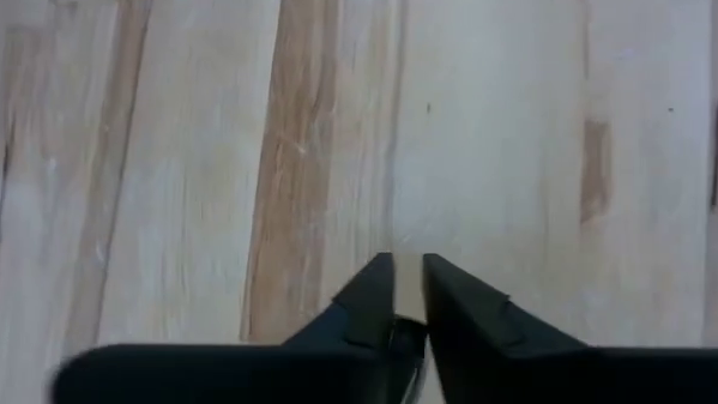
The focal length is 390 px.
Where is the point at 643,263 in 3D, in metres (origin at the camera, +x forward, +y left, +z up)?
(0.143, -0.108, -0.023)

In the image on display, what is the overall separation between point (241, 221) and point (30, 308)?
0.119 meters

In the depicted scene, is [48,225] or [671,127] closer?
[671,127]

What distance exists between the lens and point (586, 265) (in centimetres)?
14.6

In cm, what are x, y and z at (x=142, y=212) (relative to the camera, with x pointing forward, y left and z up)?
(18.7, 10.3, -0.5)

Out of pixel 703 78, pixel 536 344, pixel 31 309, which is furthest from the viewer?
pixel 31 309

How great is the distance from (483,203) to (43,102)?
22.6 centimetres

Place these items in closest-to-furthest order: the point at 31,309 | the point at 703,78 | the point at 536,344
the point at 536,344 < the point at 703,78 < the point at 31,309

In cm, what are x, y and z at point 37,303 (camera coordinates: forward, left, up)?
(19.3, 15.8, -5.0)

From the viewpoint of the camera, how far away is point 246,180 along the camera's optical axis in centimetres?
17.8

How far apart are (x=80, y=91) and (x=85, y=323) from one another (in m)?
0.116

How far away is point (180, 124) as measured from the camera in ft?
0.617

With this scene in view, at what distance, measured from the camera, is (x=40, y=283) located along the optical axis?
0.638 ft

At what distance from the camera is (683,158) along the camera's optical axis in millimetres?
143

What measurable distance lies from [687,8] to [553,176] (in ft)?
0.277

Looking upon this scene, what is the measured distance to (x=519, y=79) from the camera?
15.8 centimetres

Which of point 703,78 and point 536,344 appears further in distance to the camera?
point 703,78

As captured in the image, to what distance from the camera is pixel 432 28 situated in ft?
0.551

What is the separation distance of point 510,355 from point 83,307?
20.6cm

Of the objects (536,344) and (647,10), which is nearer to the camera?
(536,344)

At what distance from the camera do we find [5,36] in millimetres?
215

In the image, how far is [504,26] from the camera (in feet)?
0.531

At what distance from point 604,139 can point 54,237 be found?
25.6 cm
